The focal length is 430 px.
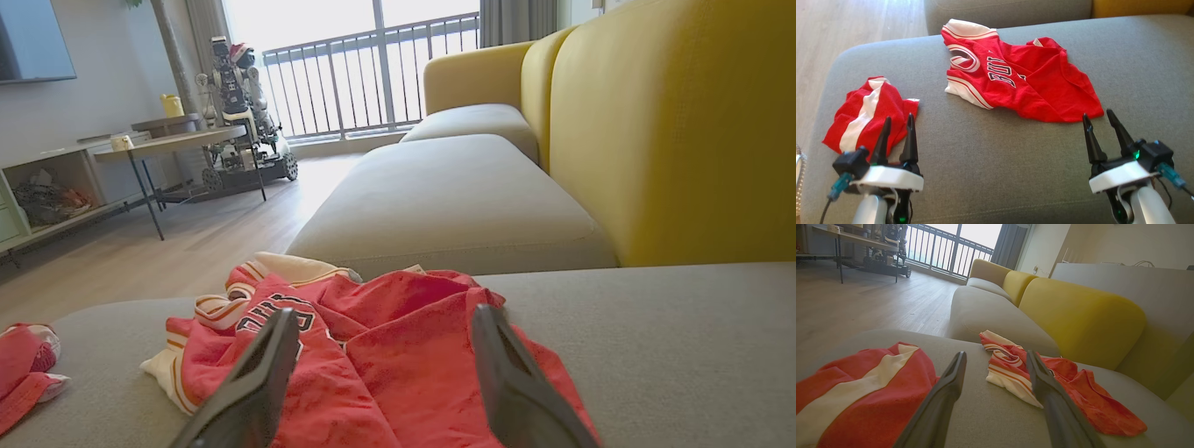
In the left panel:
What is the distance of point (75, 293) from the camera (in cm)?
156.0

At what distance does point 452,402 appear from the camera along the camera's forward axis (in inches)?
10.24

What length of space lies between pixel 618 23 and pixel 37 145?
2.639 meters

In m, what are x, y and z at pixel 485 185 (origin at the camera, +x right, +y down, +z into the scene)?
(0.177, -0.074, 0.888)

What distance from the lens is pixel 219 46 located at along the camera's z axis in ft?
8.521

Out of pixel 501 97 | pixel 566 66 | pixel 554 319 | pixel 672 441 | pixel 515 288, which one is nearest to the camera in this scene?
pixel 672 441

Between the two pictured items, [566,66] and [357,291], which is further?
[566,66]

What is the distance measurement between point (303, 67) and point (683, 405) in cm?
367.1

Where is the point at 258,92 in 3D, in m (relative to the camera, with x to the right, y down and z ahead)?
(-0.869, -0.822, 2.721)

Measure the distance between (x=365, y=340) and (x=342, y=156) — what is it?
317.5 centimetres

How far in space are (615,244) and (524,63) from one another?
5.685 feet

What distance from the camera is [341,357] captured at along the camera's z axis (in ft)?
0.947

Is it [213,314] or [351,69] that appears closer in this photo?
[213,314]

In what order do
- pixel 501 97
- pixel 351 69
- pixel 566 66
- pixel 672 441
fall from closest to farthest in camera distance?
1. pixel 672 441
2. pixel 566 66
3. pixel 501 97
4. pixel 351 69

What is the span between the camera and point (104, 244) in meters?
2.118

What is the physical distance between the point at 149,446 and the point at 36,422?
12.4cm

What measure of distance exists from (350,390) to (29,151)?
265.8 cm

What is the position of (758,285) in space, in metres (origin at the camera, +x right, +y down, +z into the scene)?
(0.327, 0.056, 0.399)

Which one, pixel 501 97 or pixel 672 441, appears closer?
pixel 672 441

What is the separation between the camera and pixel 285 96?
11.978ft

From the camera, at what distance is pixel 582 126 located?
0.950 meters

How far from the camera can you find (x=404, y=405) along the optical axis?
26.4 centimetres

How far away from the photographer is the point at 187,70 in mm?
3045
